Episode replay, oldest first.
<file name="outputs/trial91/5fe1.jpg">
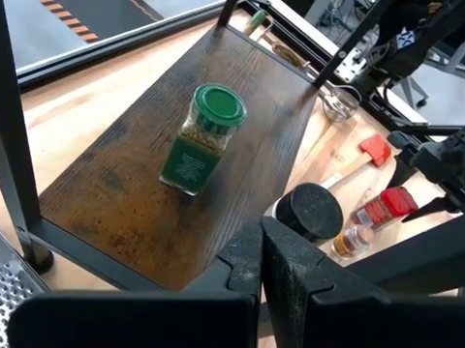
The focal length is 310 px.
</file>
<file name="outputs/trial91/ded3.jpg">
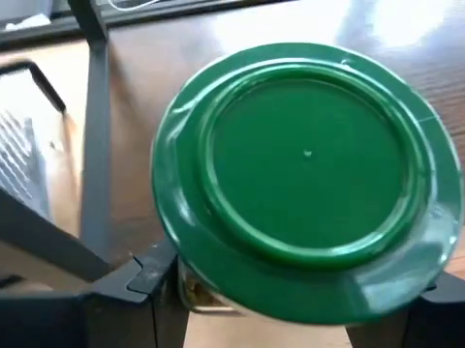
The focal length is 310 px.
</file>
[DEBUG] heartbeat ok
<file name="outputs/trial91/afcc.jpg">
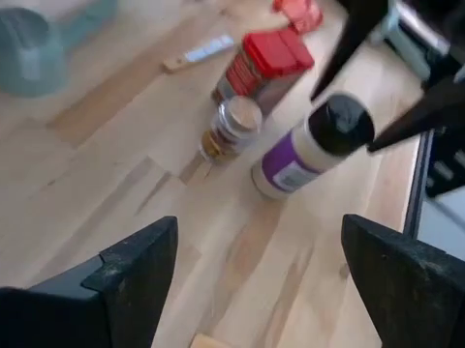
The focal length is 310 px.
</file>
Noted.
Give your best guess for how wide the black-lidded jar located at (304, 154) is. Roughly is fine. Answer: 0.04 m.
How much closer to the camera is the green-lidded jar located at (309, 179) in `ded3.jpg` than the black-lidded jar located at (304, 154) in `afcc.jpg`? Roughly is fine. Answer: 0.18 m.
